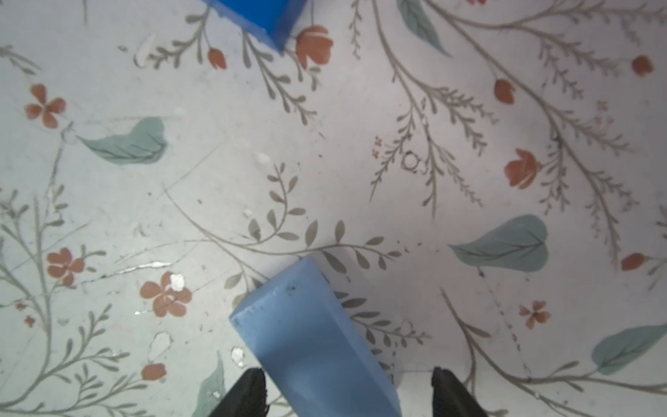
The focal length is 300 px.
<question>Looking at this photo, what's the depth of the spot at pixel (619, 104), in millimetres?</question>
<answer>Approximately 93 millimetres.</answer>
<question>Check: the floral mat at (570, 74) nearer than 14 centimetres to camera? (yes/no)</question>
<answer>Yes.</answer>
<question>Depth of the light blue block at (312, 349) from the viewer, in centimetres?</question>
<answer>Approximately 9.2 centimetres.</answer>
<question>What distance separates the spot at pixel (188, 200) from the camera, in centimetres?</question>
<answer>Approximately 10.3 centimetres.</answer>
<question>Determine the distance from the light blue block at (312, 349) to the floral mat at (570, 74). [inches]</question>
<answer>Approximately 4.6 inches.</answer>
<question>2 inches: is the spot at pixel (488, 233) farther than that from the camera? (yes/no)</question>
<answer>Yes.</answer>
